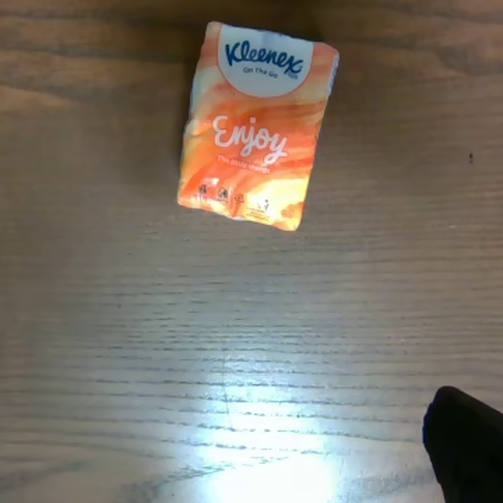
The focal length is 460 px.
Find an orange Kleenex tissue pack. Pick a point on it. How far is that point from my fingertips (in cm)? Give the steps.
Where the fingertips would meet: pixel (203, 412), depth ≈ 9.5 cm
Orange Kleenex tissue pack: pixel (266, 71), depth ≈ 17.1 cm
Forward = object depth - fingertip depth = 17.1 - 9.5 = 7.6 cm
Right of the fingertips ≈ 2.3 cm
Down from the fingertips ≈ -10.2 cm
Distance = √(forward² + right² + down²) = √(7.6² + 2.3² + (-10.2)²) = 12.9 cm
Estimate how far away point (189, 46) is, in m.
0.203
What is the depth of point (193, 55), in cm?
20.3
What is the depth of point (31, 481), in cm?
24.1
